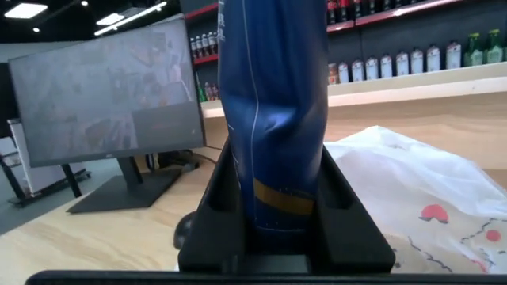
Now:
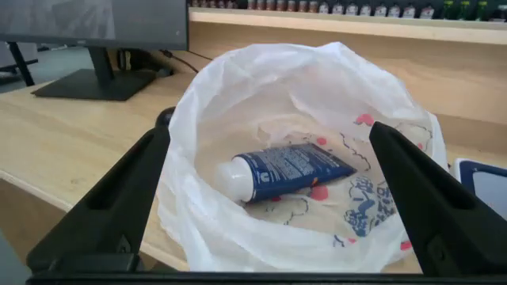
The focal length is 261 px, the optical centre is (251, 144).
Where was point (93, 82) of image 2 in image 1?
[123, 189]
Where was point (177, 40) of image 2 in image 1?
[193, 138]
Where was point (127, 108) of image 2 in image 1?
[150, 215]
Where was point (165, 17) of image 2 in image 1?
[180, 119]
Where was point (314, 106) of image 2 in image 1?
hidden
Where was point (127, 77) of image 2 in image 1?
[154, 179]
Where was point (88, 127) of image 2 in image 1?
[110, 245]
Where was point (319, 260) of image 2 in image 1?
out of view
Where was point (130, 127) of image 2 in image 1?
[150, 241]
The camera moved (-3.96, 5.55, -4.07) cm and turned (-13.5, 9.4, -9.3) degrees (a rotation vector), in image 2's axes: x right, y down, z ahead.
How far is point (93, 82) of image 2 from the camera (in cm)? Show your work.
In image 1: (123, 189)
Lens distortion: small
With the camera's turn undone = (123, 189) rotated by (13.5, -9.4, 9.3) degrees = (64, 102)
Shift in x = 64 − 93 = -29 px
Pixels from centre = 64 − 251 = -187 px
Depth = (focal length × move right − pixels from centre × move ahead) / shift = (261 × (-3.96) − (-187) × (-4.07)) / (-29) = (-1033.56 − 761.09) / (-29) = -1794.65 / (-29) = 61.9 cm
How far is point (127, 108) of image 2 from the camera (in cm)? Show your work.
In image 1: (150, 215)
Lens distortion: small
With the camera's turn undone = (150, 215) rotated by (13.5, -9.4, 9.3) degrees = (95, 134)
Shift in x = 95 − 127 = -32 px
Pixels from centre = 95 − 251 = -156 px
Depth = (focal length × move right − pixels from centre × move ahead) / shift = (261 × (-3.96) − (-156) × (-4.07)) / (-32) = (-1033.56 − 634.92) / (-32) = -1668.48 / (-32) = 52.1 cm
